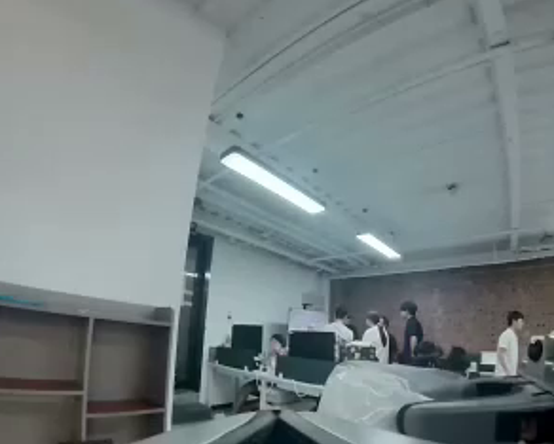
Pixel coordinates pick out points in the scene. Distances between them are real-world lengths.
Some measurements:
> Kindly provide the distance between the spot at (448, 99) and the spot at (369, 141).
762 millimeters.
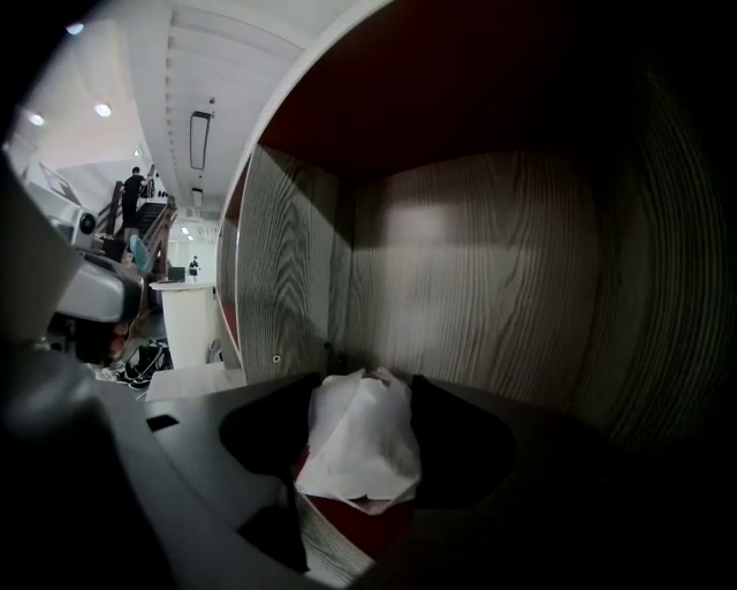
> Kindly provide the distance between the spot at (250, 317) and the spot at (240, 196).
227 millimeters.
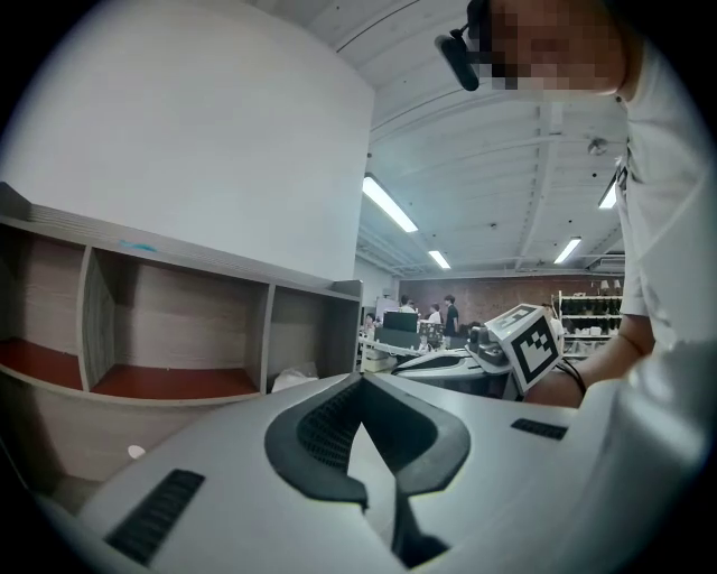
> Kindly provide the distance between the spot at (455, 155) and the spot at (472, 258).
3303 millimeters.
